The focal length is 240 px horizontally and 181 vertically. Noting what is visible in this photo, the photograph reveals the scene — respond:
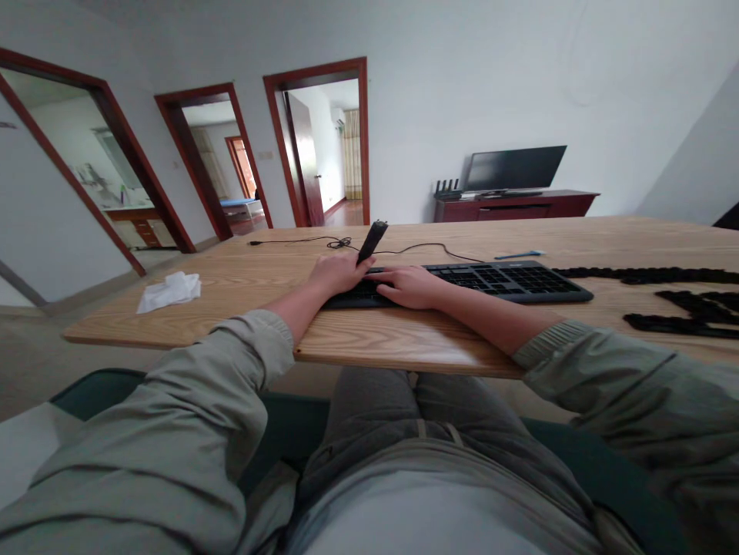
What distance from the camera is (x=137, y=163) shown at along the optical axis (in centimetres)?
186.9

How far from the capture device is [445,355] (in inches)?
12.04

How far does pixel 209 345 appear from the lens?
0.20 meters

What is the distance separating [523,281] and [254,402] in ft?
1.50

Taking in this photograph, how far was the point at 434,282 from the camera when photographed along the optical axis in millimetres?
359

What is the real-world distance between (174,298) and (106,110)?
109.43 inches

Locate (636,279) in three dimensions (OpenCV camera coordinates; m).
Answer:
(0.430, 0.003, 0.471)

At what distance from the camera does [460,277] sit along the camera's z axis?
460 mm

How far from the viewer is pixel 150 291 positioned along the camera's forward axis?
1.411 ft

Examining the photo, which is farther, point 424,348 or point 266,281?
point 266,281

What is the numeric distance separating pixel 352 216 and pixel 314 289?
20.483 feet

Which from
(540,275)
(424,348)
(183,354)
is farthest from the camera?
(540,275)

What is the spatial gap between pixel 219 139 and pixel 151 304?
245.19 inches

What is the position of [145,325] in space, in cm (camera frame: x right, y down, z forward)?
(-37.2, 10.7, 34.1)

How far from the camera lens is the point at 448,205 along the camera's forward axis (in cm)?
233.8

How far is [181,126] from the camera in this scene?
6.788ft

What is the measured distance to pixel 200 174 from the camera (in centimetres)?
246.5

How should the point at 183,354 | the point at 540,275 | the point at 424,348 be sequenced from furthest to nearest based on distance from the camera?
the point at 540,275 → the point at 424,348 → the point at 183,354

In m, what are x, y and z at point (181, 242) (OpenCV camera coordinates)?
(-2.221, -0.553, 2.464)

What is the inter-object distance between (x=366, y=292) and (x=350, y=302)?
0.04 metres

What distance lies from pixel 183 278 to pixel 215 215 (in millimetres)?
3002

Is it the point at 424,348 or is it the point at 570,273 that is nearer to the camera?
the point at 424,348
